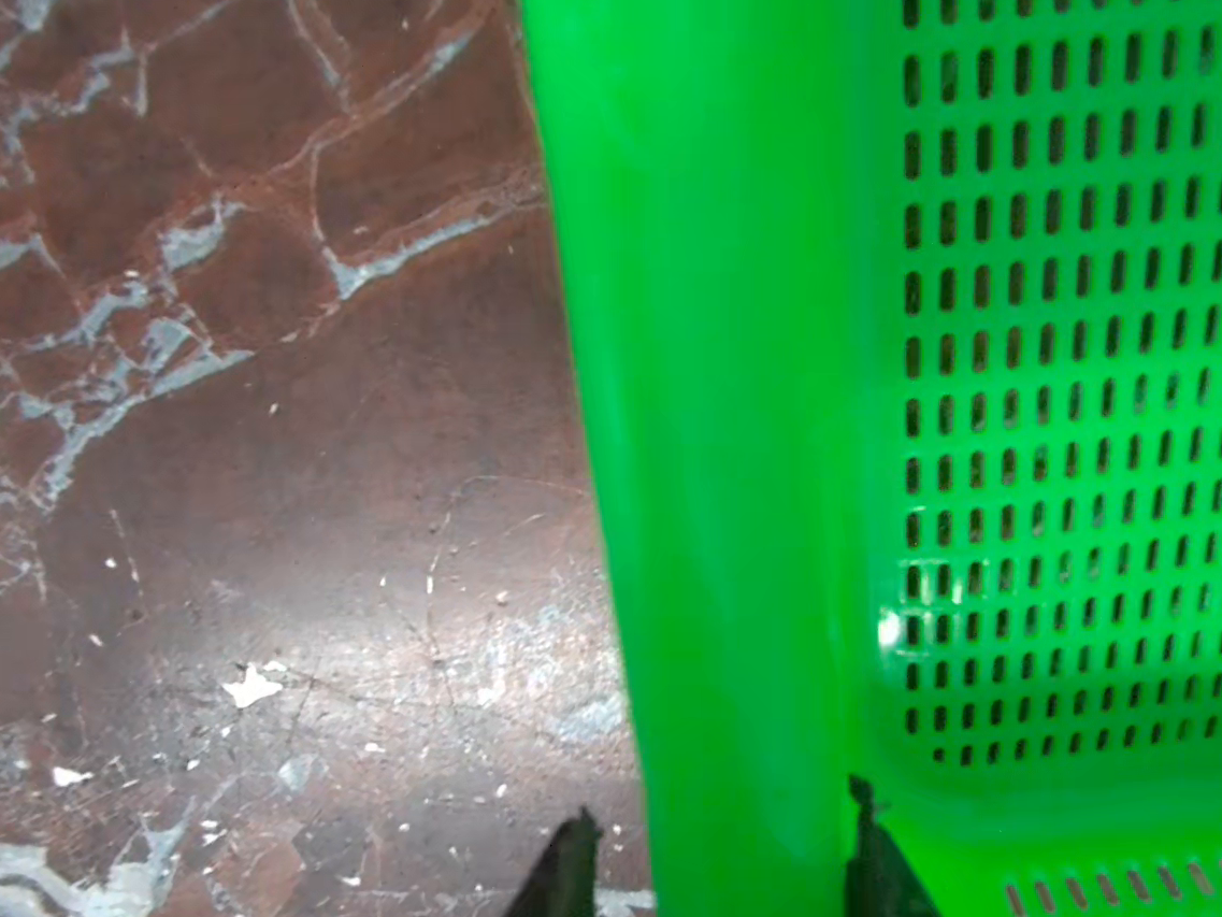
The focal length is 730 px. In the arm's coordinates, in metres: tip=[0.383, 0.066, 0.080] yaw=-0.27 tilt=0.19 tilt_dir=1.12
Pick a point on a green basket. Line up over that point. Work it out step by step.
Green basket: pixel (1178, 415)
Going straight down, the gripper lands at: (703, 854)
Gap right in the picture ≈ 0.099 m
Gap up in the picture ≈ 0.038 m
Picture right, in the arm's axes = (cos(yaw), sin(yaw)) = (cos(-0.27), sin(-0.27)) = (0.964, -0.267)
Picture up, in the arm's axes = (-sin(yaw), cos(yaw)) = (0.267, 0.964)
Move = gap right × picture right + gap up × picture up = 0.099 × (0.964, -0.267) + 0.038 × (0.267, 0.964) = (0.106, 0.010) m
Goal = tip + move = (0.383, 0.066) + (0.106, 0.010) = (0.489, 0.076) m
Length of the move = √(0.106² + 0.010²) = 0.106 m
Lined up already (within 0.02 m)? 0.106 ≥ 0.02, so no
